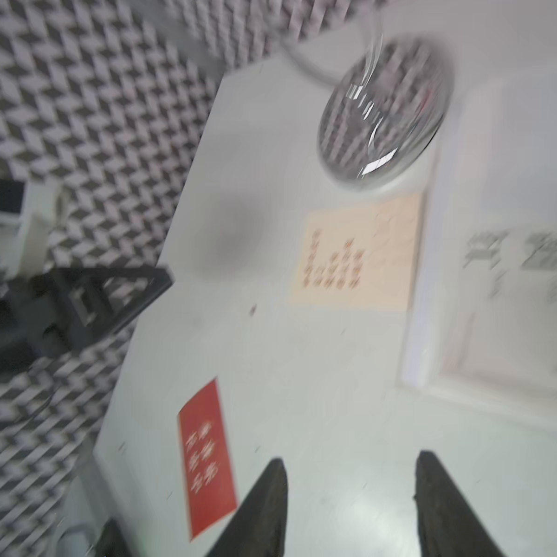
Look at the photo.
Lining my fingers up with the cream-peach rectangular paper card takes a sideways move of 3.3 cm to the right.
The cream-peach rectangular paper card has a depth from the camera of 30.3 cm.
